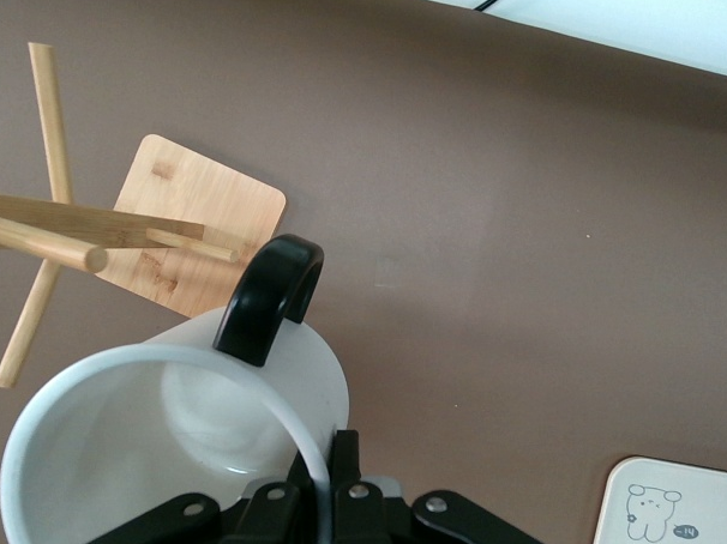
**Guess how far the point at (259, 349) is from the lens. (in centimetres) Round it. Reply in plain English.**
The point at (259, 349) appears at a camera distance of 14cm.

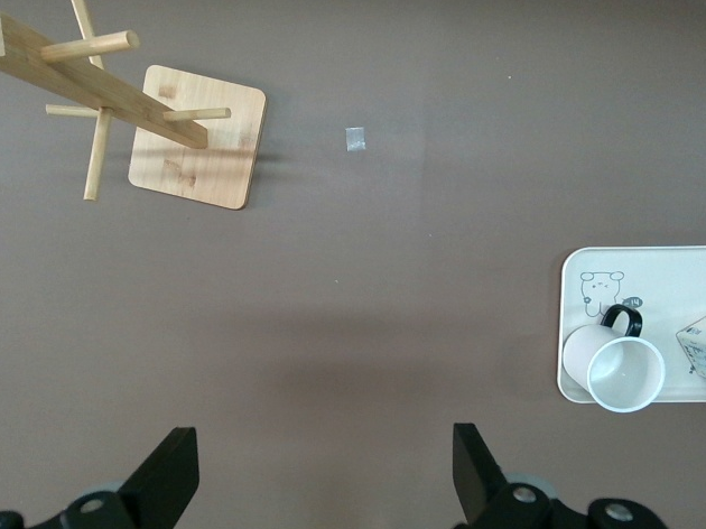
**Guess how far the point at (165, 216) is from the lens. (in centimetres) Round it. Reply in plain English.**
The point at (165, 216) appears at a camera distance of 60cm.

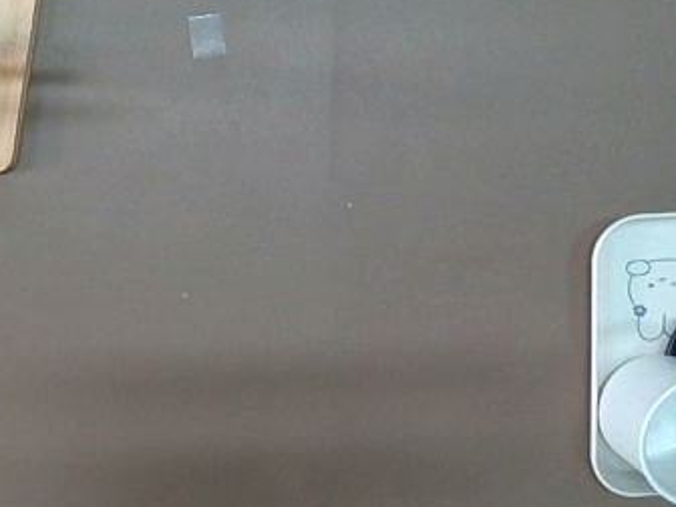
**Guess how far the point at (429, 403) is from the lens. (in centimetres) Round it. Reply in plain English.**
The point at (429, 403) appears at a camera distance of 61cm.

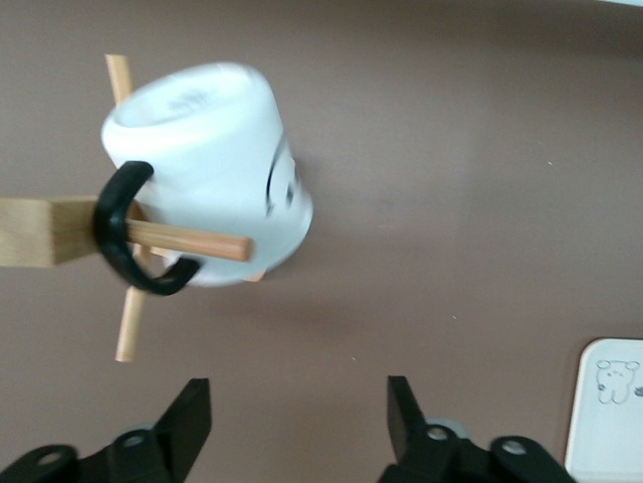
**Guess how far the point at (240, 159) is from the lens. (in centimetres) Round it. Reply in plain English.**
The point at (240, 159) appears at a camera distance of 18cm.

